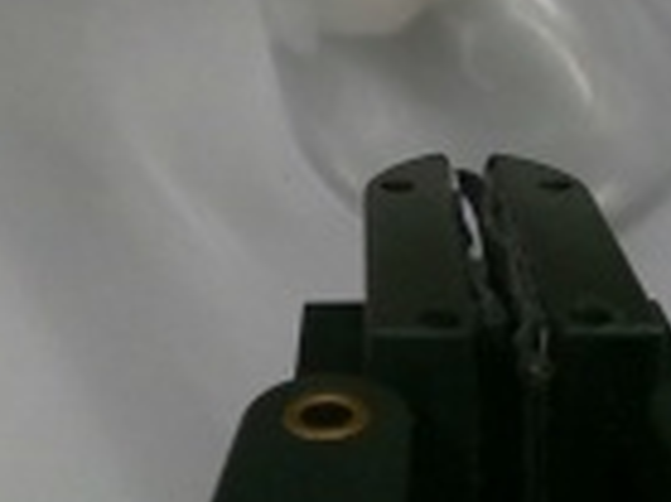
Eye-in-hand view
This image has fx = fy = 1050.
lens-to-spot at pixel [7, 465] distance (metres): 0.166
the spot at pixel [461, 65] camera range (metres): 0.192
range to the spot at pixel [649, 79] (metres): 0.188
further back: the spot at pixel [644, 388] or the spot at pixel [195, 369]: spot at pixel [195, 369]
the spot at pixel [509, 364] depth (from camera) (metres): 0.080
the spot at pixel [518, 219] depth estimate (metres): 0.091
